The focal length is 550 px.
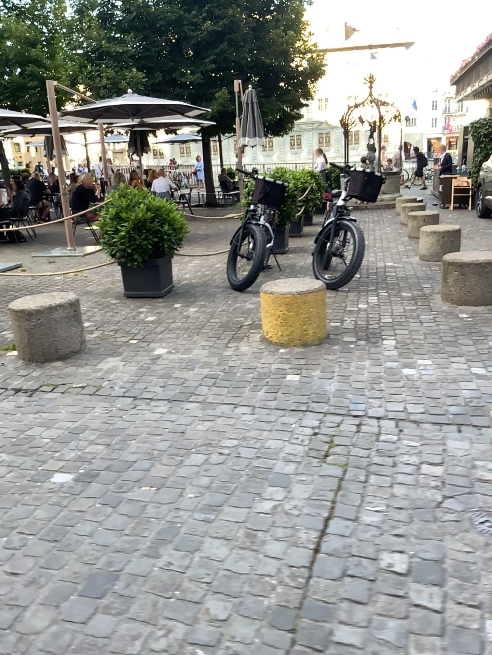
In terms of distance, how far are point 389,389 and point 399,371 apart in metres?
0.29

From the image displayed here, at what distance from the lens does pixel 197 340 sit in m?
4.29

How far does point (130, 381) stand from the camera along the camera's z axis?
355cm

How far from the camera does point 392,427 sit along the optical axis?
2766 mm

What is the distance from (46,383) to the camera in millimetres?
3602

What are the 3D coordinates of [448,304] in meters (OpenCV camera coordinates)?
(1.79, -0.14, 4.80)

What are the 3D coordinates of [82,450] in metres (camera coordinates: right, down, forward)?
(-0.79, 0.63, 2.66)

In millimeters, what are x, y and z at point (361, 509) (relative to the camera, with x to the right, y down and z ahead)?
(446, 724, 2094)

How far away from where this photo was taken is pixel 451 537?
1915 millimetres

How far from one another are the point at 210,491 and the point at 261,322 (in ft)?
6.27

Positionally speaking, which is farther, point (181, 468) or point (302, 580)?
point (181, 468)

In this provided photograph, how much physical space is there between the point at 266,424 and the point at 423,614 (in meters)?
1.37

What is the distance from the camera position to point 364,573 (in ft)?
5.76

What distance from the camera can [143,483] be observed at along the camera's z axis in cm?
234

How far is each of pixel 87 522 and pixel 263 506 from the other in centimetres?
68

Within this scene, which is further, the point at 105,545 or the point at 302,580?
the point at 105,545

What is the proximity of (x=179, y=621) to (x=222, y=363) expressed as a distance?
7.36 feet

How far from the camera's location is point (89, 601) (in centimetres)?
170

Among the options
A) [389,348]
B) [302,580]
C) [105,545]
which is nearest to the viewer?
[302,580]

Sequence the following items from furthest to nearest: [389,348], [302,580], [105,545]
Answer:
[389,348]
[105,545]
[302,580]

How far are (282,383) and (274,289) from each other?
35.3 inches

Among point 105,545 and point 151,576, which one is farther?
point 105,545

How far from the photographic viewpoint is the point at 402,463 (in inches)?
95.2
